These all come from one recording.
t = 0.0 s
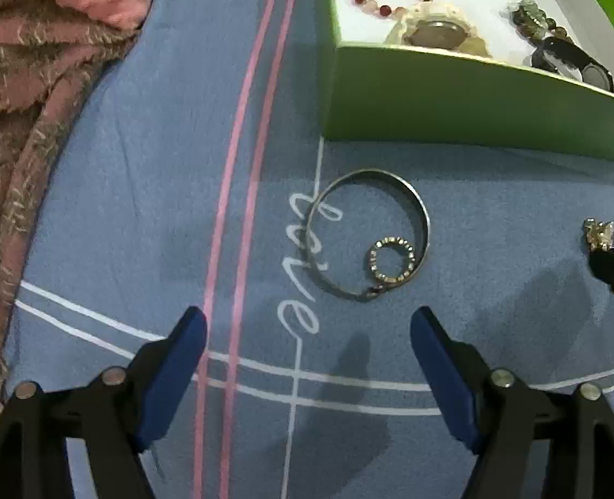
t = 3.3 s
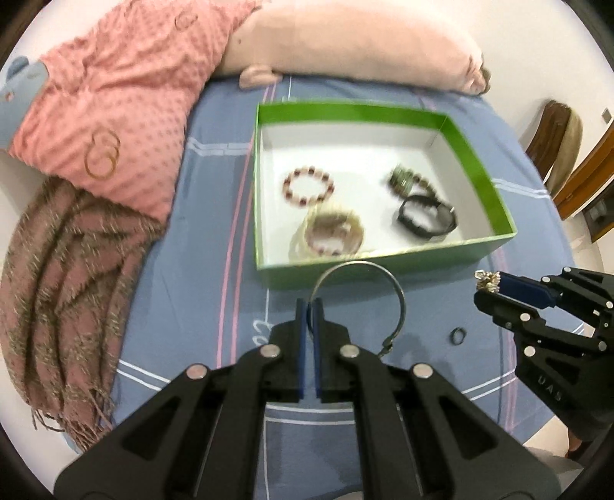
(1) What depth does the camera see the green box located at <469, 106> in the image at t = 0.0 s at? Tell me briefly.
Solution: 0.120m or so.
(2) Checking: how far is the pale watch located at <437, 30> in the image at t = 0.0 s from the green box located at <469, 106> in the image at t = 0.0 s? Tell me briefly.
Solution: approx 0.057m
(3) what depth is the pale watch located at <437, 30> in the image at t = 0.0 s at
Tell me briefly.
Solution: 0.138m or so.
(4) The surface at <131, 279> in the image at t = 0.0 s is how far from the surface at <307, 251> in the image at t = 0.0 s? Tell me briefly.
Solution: They're about 0.088m apart.
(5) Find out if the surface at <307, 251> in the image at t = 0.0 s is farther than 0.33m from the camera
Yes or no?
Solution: no
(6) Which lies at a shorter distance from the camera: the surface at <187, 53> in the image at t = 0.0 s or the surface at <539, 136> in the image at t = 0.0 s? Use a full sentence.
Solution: The nearer one is the surface at <539, 136> in the image at t = 0.0 s.
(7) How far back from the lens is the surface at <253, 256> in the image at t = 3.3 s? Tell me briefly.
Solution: 0.236m.
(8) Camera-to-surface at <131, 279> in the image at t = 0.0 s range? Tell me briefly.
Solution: Close to 0.147m.
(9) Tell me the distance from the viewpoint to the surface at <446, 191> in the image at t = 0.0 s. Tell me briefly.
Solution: Maybe 0.156m.
